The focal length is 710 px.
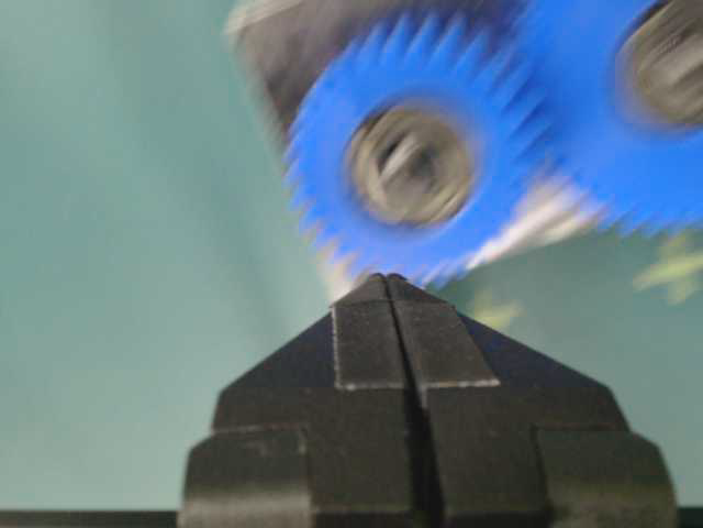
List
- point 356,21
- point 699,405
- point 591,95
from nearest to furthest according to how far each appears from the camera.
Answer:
point 591,95, point 356,21, point 699,405

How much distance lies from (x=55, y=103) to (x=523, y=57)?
0.170 m

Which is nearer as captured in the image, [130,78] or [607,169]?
[607,169]

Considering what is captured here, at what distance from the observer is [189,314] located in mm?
289

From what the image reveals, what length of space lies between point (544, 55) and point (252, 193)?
125 millimetres

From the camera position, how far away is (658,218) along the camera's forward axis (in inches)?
7.65

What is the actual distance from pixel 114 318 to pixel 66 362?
3.2cm

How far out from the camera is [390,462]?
8.0 cm

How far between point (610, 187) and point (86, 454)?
25.1 cm

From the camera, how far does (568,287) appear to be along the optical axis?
27.2cm

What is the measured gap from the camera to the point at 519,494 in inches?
3.03

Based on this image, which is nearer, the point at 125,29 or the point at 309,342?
the point at 309,342

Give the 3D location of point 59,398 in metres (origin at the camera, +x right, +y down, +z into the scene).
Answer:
(-0.125, 0.054, 0.310)

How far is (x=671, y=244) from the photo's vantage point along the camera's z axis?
0.862 feet

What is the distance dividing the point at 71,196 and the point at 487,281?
162 mm

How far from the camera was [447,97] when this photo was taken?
177mm

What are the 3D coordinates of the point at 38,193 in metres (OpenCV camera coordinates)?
(-0.118, -0.031, 0.273)

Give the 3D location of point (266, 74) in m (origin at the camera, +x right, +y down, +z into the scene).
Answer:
(-0.028, -0.069, 0.245)

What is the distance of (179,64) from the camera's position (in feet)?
0.818

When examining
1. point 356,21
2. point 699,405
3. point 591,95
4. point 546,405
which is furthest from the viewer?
point 699,405

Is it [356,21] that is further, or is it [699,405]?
[699,405]

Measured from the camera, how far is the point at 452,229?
0.190 meters
